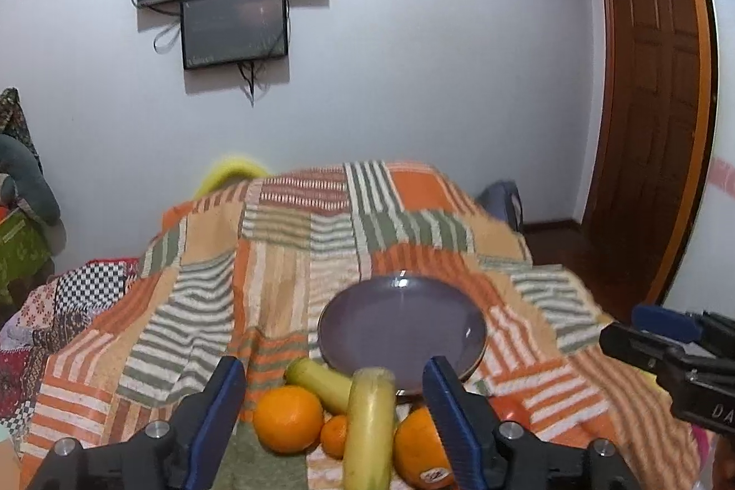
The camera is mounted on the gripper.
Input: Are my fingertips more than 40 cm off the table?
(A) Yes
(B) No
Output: B
